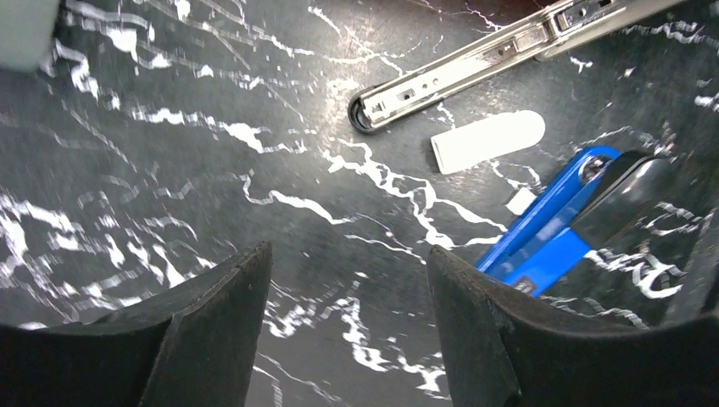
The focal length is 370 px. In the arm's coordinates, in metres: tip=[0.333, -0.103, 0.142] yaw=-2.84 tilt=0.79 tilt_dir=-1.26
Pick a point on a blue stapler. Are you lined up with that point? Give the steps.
Blue stapler: pixel (610, 184)
Where the gripper would land if lowered straight down: (351, 215)
Gap right in the image ~ 0.152 m
Gap up in the image ~ 0.025 m
Image right, in the arm's axes = (cos(yaw), sin(yaw)) = (cos(-2.84), sin(-2.84)) = (-0.955, -0.297)
Image up, in the arm's axes = (-sin(yaw), cos(yaw)) = (0.297, -0.955)
Move = gap right * image right + gap up * image up = 0.152 * (-0.955, -0.297) + 0.025 * (0.297, -0.955) = (-0.138, -0.069) m
Goal = tip + move = (0.333, -0.103) + (-0.138, -0.069) = (0.195, -0.172) m
Distance to move = sqrt((-0.138)**2 + (-0.069)**2) = 0.154 m
Lined up (within 0.02 m)? 0.154 >= 0.02, so no
